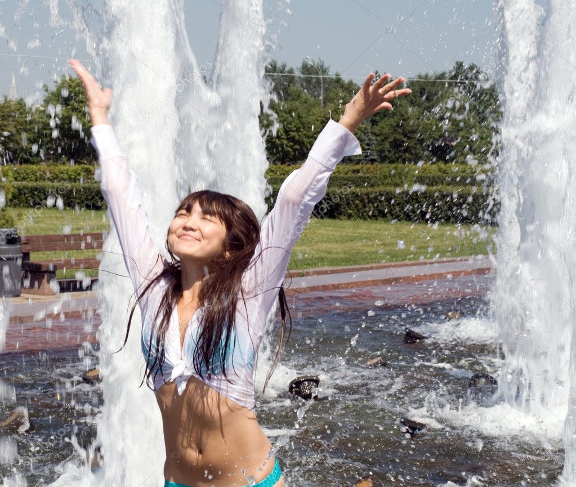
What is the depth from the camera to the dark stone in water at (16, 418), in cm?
487.1
